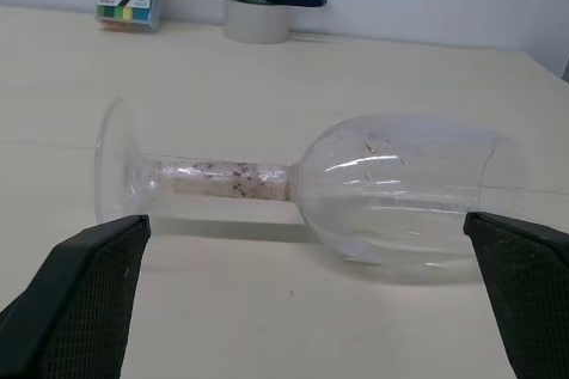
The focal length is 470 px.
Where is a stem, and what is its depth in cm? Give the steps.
Location: (172, 173)
Endpoints: (150, 173), (290, 184)
Apparent size = √((290 - 150)² + (184 - 173)²) = 140 px
True size ≈ 6.8 cm
Depth = focal length × true size / apparent size = 470 × 6.8 / 140 = 22.8 cm
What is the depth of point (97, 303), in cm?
7.3
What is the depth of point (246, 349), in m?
0.19
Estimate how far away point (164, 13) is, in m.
0.67
